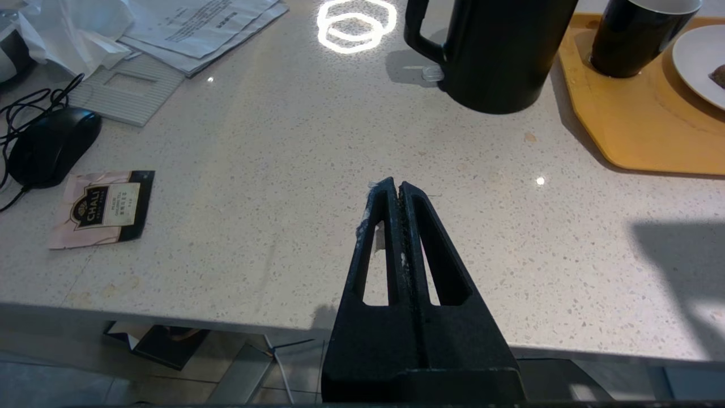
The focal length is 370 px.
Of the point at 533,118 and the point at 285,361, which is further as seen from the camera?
the point at 285,361

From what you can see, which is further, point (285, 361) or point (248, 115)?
point (285, 361)

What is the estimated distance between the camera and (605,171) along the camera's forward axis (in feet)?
1.34

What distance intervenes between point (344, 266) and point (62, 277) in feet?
0.88

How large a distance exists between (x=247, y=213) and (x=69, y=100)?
0.30 meters

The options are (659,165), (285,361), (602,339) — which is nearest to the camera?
(602,339)

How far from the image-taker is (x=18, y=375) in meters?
1.09

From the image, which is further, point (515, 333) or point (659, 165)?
point (659, 165)

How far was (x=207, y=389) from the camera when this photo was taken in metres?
1.02

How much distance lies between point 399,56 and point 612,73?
281 mm

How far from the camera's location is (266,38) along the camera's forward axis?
537 millimetres

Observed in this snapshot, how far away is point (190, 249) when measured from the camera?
36.0 cm

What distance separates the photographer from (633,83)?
480mm

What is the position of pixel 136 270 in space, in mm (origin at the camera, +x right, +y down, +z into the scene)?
(-217, 58, 350)

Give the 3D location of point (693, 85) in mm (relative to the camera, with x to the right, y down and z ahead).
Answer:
(413, -156, 457)

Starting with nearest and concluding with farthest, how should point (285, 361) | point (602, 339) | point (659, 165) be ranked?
1. point (602, 339)
2. point (659, 165)
3. point (285, 361)

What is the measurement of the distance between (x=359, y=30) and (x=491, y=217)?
354mm

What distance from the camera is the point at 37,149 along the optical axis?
404mm

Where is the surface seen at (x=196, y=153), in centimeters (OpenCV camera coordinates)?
(-19.1, -6.5, 42.2)

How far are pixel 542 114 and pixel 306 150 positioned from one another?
29.3 centimetres

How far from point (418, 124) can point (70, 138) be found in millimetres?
399

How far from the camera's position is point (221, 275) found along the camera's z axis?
34.6cm

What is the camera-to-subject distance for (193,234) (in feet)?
1.21
